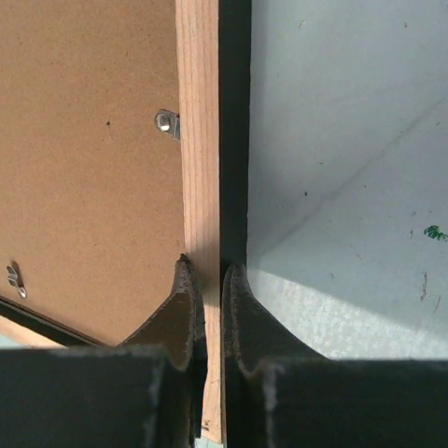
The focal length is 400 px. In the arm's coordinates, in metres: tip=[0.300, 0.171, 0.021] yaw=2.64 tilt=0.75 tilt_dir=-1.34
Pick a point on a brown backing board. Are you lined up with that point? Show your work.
Brown backing board: pixel (0, 95)
Going straight down, the gripper lands at: (230, 258)
Error right in the image ≈ -0.127 m
Error up in the image ≈ 0.058 m
Image right, in the arm's axes = (cos(yaw), sin(yaw)) = (cos(2.64), sin(2.64)) = (-0.877, 0.481)
Image up, in the arm's axes = (-sin(yaw), cos(yaw)) = (-0.481, -0.877)
Move = error right × image right + error up × image up = -0.127 × (-0.877, 0.481) + 0.058 × (-0.481, -0.877) = (0.083, -0.112) m
Target = tip + move = (0.300, 0.171) + (0.083, -0.112) = (0.383, 0.059) m
Distance to move = √(0.083² + (-0.112)²) = 0.139 m
Lined up (within 0.02 m)? 0.139 ≥ 0.02, so no
